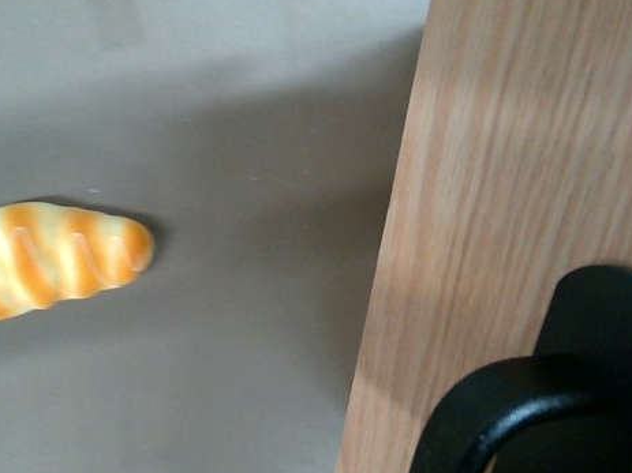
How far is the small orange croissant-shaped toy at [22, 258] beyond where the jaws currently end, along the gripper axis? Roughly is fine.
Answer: roughly 5 in
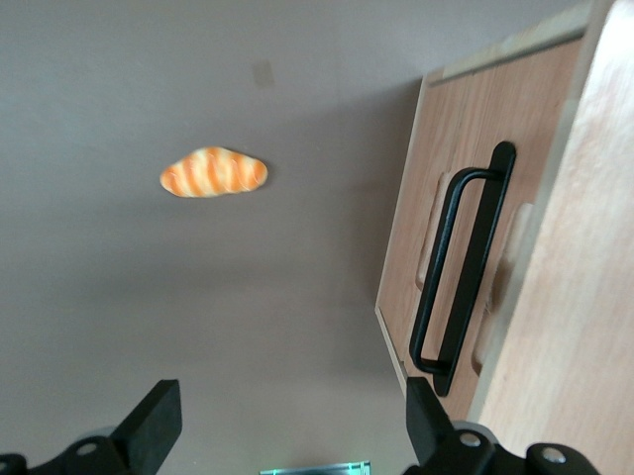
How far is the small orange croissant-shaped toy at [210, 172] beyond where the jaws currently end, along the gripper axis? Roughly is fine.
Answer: roughly 14 in
